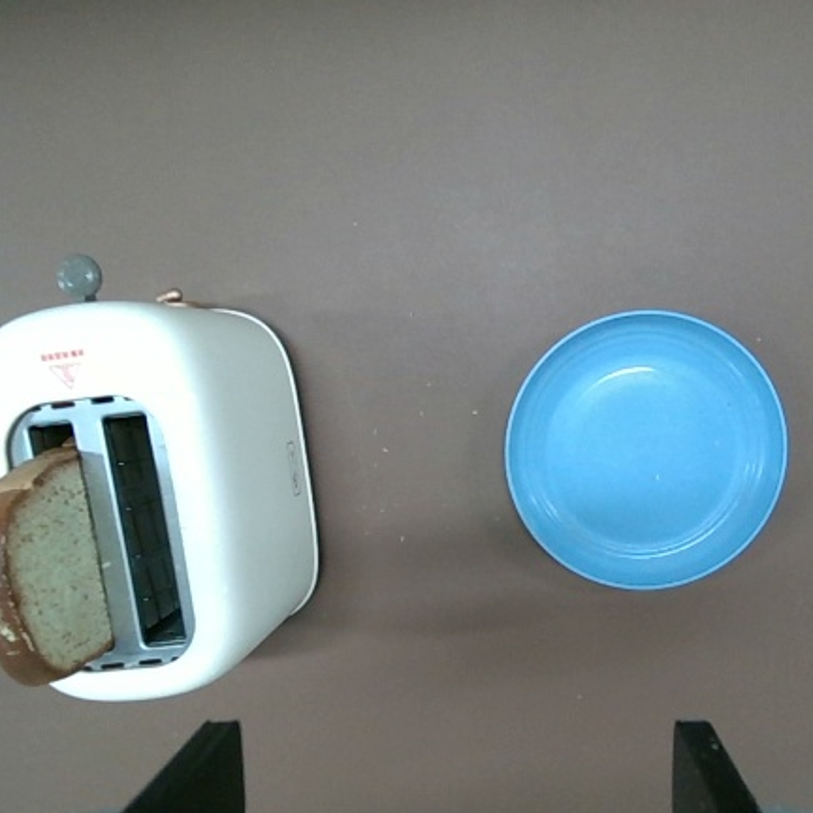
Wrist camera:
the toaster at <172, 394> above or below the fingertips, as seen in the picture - above
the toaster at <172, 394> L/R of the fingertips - left
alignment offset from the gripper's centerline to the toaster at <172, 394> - 168 mm left and 77 mm up
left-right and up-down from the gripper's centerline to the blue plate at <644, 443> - 110 mm right and 42 mm up
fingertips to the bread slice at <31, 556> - 279 mm
